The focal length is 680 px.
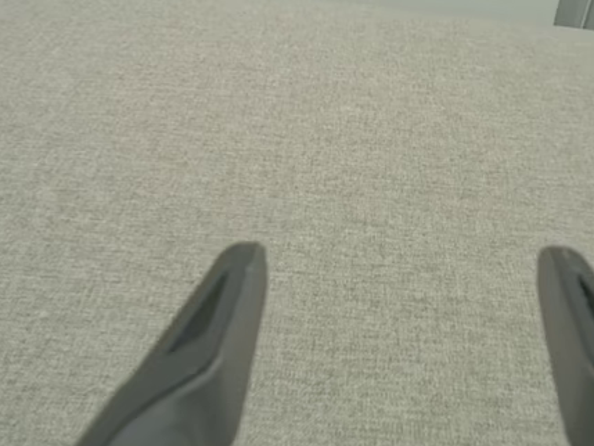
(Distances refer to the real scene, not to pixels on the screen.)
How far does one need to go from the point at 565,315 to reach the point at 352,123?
9.18 inches

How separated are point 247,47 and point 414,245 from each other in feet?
0.592

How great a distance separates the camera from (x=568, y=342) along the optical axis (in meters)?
0.083

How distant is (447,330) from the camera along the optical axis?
21.7 cm

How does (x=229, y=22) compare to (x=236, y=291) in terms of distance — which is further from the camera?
(x=229, y=22)

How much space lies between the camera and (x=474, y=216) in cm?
25.9

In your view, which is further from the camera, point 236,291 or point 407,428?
point 407,428

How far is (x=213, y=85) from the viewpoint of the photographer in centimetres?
33.7

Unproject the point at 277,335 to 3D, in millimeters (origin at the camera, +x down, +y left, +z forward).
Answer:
(35, 6, 216)

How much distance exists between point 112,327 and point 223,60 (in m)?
0.186

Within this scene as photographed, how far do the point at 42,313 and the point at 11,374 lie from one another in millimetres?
23

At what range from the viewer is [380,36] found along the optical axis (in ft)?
1.306

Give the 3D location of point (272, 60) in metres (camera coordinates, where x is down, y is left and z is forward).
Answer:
(-0.087, 0.012, 0.363)

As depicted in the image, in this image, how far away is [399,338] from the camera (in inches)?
8.44

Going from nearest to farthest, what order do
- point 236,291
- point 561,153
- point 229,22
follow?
point 236,291 < point 561,153 < point 229,22

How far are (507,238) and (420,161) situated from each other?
2.24 inches

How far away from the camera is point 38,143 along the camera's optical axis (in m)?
0.297

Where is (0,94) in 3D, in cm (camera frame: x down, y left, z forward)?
(-6.0, 13.6, 33.1)

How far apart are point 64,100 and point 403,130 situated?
0.515 feet

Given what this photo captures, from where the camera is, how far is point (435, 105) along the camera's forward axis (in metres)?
0.326

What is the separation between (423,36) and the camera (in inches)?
15.87

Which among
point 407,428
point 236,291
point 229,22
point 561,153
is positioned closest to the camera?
point 236,291
